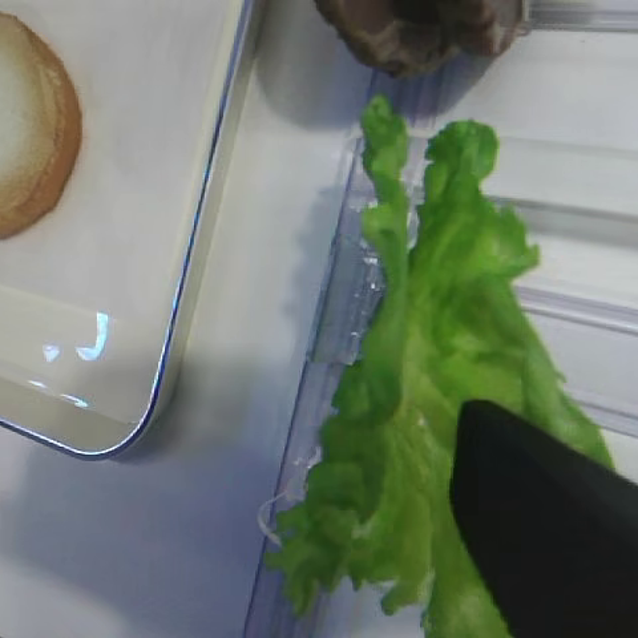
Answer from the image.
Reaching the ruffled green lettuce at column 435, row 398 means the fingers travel 1.7 inches right, 0.1 inches up and 0.3 inches forward.
